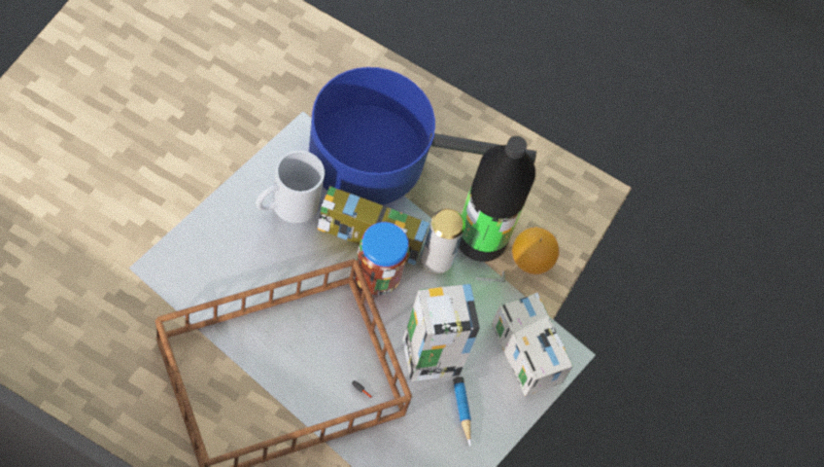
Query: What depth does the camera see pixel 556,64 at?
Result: around 3.72 m
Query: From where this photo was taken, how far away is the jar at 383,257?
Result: around 2.40 m
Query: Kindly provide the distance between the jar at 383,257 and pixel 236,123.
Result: around 0.39 m
